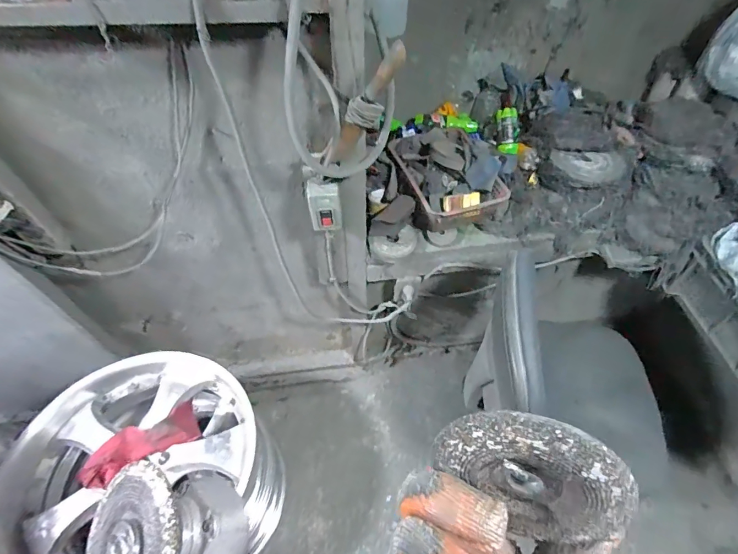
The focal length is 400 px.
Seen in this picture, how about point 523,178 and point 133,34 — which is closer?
point 133,34

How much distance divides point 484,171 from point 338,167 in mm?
378

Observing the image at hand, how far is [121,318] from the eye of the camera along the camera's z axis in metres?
1.101

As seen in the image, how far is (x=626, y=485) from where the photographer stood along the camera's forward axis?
0.160 m

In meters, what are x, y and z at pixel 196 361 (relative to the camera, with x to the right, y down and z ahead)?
(-0.433, 0.217, 1.063)

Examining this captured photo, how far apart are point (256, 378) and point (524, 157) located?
3.546 ft

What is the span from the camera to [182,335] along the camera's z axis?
1227mm

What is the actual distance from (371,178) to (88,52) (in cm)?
60.5

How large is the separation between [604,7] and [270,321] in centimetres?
126.0

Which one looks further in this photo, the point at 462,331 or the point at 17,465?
the point at 462,331

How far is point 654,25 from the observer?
984 millimetres

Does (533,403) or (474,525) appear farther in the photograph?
(533,403)

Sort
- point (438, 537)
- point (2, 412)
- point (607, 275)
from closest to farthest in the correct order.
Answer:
point (438, 537), point (2, 412), point (607, 275)

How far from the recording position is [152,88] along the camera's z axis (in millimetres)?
680

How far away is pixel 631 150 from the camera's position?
95.8cm

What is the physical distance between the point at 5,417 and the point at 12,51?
90.2 cm

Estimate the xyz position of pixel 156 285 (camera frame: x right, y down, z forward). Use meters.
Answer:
(-0.522, 0.022, 1.048)

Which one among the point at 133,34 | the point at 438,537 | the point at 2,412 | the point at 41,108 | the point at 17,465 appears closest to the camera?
the point at 438,537

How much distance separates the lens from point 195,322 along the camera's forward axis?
3.987ft

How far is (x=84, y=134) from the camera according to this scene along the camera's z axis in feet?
2.473

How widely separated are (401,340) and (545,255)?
0.592 metres

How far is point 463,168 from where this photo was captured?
960 mm

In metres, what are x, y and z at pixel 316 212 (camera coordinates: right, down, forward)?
(-0.096, -0.123, 0.778)
